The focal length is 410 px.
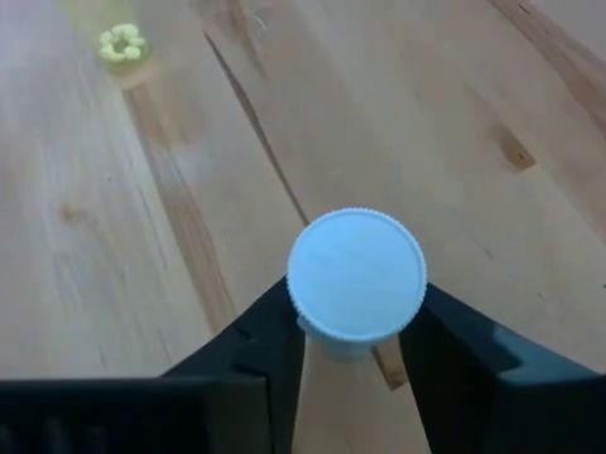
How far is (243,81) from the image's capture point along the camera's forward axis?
17.5cm

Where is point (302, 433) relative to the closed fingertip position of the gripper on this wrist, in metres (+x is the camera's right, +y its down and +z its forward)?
(-0.016, 0.044, 0.013)

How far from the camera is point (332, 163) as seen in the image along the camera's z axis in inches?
6.13

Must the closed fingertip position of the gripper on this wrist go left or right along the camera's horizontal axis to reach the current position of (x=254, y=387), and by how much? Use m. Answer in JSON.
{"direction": "left", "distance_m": 0.022}

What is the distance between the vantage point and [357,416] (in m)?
0.122

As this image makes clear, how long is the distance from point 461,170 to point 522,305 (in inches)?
2.06

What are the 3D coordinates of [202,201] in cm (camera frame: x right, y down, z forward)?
(-3.7, -1.0, 15.5)

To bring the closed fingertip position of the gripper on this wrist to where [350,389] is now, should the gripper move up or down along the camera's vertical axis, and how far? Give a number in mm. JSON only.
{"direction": "down", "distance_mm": 33}

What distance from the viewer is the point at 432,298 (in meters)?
0.088

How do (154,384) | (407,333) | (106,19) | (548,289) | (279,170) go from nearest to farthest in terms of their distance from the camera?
(154,384), (407,333), (548,289), (279,170), (106,19)

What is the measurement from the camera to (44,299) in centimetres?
14.6

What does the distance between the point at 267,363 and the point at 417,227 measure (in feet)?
0.313

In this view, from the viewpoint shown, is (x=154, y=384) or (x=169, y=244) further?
(x=169, y=244)

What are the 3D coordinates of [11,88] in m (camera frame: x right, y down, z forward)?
(-0.130, -0.062, 0.186)

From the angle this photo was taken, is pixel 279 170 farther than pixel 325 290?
Yes

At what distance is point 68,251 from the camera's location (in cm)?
15.2

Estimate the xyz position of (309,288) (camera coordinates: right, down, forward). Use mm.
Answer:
(1, 11, 76)

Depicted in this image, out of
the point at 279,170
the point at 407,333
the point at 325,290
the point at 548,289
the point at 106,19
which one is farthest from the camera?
the point at 106,19

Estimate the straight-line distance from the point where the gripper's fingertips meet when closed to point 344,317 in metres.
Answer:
0.035

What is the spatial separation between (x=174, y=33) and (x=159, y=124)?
51 mm

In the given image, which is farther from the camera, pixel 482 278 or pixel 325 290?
pixel 482 278

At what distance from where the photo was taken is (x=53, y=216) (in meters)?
0.159

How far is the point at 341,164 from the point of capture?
6.11 inches

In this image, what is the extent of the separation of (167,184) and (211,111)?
0.037 metres

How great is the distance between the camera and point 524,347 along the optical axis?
0.065 metres
